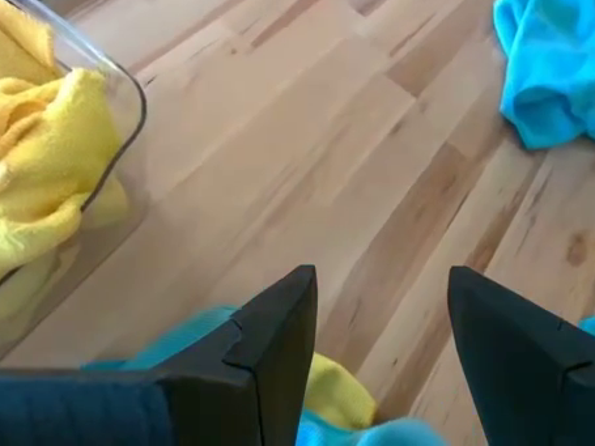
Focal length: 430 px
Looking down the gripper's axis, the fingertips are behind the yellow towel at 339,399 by 11.1 cm.
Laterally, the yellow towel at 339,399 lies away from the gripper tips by 1.7 cm left.
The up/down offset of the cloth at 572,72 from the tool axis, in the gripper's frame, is 4.5 cm up.
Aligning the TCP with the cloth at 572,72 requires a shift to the right.
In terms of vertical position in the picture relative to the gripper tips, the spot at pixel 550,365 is further down.
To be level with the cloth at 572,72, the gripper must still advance 34.4 cm.
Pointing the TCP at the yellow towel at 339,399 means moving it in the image down.
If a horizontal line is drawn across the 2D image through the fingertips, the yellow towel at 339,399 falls below it.
